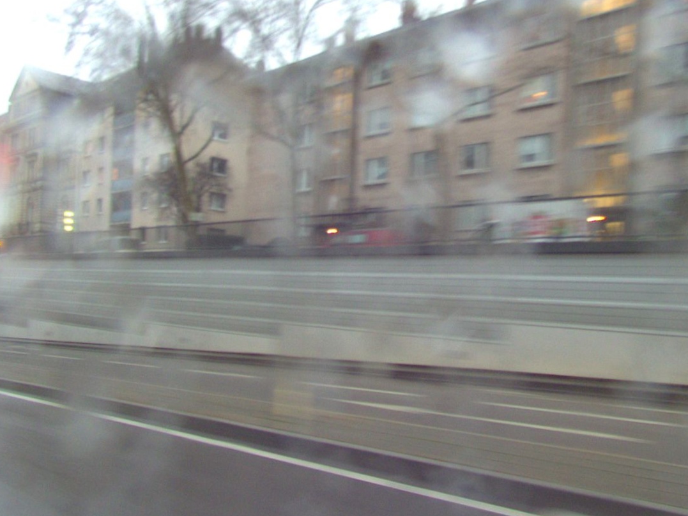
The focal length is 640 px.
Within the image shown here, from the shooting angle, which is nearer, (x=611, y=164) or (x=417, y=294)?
(x=417, y=294)

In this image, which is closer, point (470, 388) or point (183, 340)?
point (470, 388)

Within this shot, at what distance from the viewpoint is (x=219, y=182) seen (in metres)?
53.8

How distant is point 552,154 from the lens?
29170mm

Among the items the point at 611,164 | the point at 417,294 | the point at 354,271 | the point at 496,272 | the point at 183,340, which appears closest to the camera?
the point at 496,272

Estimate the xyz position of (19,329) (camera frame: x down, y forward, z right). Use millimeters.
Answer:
(3768, 34560, -17391)

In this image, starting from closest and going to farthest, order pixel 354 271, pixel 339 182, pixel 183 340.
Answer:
pixel 354 271, pixel 183 340, pixel 339 182

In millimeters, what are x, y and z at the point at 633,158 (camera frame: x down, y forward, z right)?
(-4003, 26254, 11984)

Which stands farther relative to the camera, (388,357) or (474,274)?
(388,357)

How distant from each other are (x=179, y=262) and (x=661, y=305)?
17236 mm

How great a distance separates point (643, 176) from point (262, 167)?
25.2 metres

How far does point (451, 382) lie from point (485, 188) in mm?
17660

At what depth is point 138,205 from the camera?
55616 mm

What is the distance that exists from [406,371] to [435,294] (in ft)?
6.69

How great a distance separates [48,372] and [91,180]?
53700 millimetres

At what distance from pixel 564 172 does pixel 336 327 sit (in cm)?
1521

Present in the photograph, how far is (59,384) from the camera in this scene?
33.4 ft

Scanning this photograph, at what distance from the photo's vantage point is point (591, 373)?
13.2m

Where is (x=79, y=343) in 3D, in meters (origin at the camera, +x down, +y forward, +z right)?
(3.80, 29.27, -12.04)

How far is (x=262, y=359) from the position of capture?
64.4ft

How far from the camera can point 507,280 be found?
580 inches

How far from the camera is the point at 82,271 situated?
29.9 metres

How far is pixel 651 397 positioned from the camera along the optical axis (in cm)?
1177
